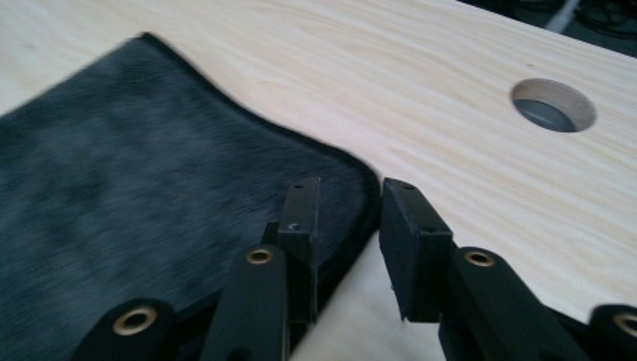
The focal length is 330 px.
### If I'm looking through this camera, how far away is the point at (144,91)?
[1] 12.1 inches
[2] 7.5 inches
[2]

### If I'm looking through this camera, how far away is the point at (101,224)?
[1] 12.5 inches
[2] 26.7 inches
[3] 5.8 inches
[3]

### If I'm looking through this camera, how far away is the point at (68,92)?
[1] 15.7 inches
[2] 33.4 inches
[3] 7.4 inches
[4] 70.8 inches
[3]

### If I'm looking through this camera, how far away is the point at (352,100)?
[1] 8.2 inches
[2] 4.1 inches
[1]

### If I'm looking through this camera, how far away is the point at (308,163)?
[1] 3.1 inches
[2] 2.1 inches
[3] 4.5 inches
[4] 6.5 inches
[4]

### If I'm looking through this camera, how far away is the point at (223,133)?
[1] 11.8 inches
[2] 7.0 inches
[2]

